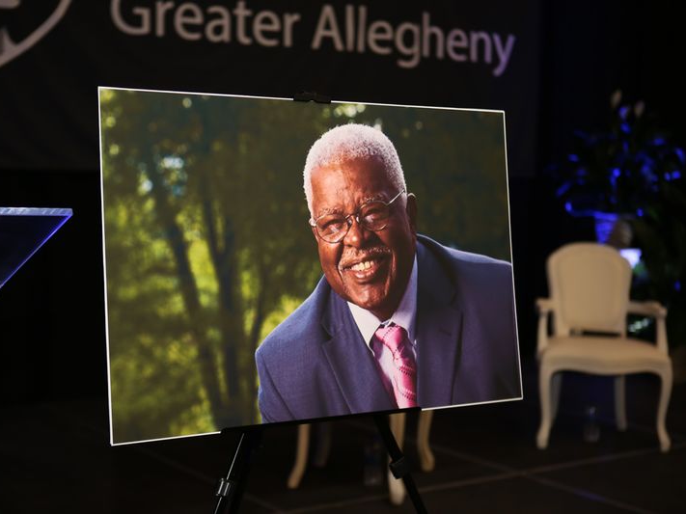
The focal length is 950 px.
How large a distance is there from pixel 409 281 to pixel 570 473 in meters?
1.78

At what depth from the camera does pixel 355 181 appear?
2.70 metres

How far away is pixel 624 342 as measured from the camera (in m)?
4.67

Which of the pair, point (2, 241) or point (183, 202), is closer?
point (2, 241)

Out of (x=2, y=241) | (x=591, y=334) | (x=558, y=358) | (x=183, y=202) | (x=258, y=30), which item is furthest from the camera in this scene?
(x=591, y=334)

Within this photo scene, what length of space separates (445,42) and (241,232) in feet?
12.5

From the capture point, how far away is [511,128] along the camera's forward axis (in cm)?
639

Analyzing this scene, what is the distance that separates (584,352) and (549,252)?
8.97 feet

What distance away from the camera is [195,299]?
2.54 m

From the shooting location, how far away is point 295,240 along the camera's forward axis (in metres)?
2.67

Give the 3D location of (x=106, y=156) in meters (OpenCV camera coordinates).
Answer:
(-0.61, -0.26, 2.43)

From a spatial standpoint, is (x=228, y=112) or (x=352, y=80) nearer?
(x=228, y=112)

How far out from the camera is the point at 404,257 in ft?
9.16

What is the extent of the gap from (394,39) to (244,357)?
3686 millimetres

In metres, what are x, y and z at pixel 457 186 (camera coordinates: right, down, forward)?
(0.36, -0.22, 3.01)

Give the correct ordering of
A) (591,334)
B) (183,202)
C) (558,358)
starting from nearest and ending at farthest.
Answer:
(183,202) → (558,358) → (591,334)

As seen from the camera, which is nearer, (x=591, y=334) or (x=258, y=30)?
(x=258, y=30)

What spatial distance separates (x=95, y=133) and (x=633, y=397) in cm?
347

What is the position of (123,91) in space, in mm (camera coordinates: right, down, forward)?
(-567, -429, 2448)

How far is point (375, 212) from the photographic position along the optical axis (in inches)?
107

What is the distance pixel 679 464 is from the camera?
432 cm

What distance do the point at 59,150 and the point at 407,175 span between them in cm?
276

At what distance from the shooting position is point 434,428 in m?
4.87
